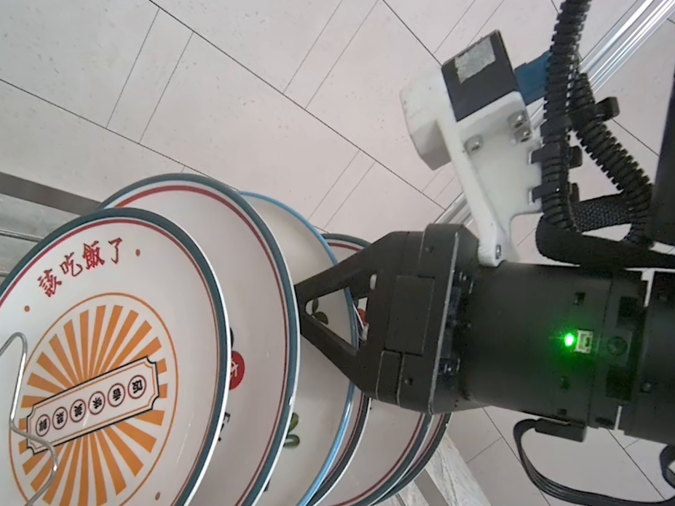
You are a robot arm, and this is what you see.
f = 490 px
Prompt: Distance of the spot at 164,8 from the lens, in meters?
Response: Approximately 0.488 m.

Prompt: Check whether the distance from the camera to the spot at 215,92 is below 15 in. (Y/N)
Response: N.

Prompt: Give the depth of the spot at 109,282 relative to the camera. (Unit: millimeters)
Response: Approximately 255 mm.

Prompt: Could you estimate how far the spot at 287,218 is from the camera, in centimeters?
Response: Approximately 28.1 cm.

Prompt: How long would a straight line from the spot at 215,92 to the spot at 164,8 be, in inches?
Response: Approximately 3.6 in.

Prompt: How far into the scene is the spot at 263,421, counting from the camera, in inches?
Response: Approximately 7.9 in.

